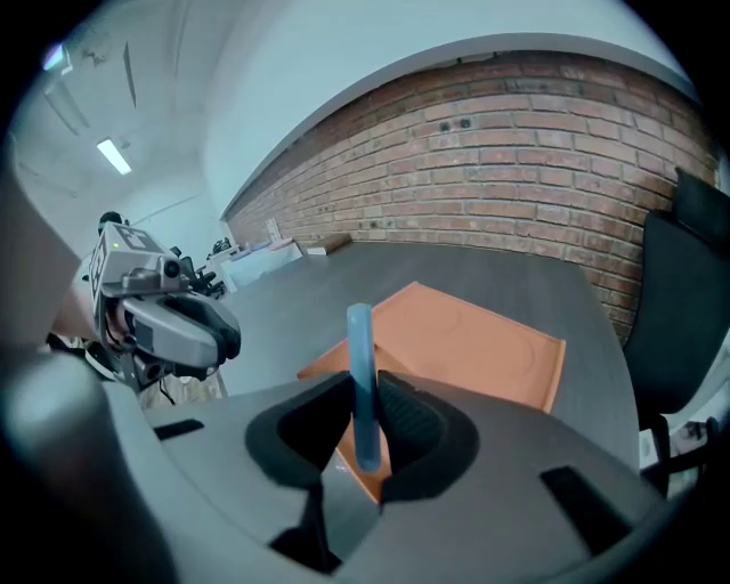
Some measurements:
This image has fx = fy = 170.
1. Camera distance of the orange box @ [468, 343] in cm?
18.0
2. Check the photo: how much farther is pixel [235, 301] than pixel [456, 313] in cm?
38.2
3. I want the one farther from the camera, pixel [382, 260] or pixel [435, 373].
pixel [382, 260]
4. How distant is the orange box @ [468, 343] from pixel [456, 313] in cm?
5.5
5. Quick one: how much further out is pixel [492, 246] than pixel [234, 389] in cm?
26.9
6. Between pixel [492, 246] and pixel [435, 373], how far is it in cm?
57.9
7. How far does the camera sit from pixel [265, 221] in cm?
164.6
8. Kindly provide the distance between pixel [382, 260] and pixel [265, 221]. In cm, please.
166.2
